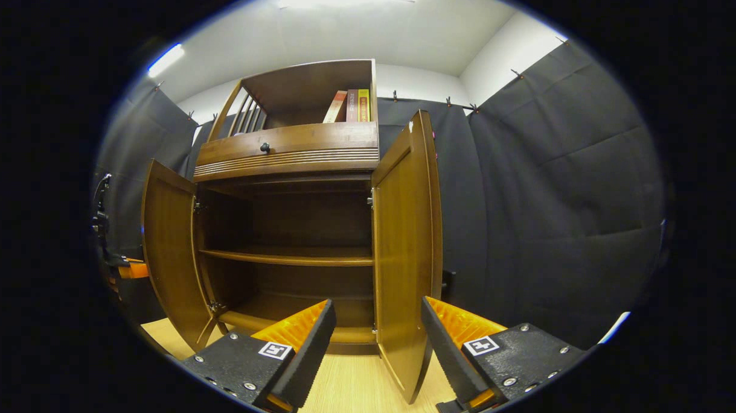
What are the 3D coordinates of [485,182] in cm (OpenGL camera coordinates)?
(73.5, 17.0, -104.4)

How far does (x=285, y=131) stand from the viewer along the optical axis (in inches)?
17.54

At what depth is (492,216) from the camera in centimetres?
97.5

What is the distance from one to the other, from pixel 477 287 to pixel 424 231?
1073mm

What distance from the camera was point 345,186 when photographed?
589 mm

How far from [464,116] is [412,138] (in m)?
1.316

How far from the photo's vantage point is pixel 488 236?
987 mm

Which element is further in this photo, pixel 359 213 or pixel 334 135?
pixel 359 213

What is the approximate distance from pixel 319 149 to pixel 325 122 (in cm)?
28.5

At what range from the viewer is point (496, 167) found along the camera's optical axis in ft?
3.149

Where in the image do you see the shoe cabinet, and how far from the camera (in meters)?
[296, 146], 0.441 meters

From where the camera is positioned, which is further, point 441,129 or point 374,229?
point 441,129

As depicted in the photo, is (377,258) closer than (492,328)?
No

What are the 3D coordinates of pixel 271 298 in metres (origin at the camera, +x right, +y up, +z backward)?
(-0.451, -0.483, -0.723)

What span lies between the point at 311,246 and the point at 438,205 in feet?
2.364

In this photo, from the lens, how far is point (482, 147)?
1078 mm

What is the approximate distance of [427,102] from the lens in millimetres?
1161

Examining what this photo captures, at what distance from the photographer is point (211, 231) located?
1.675ft
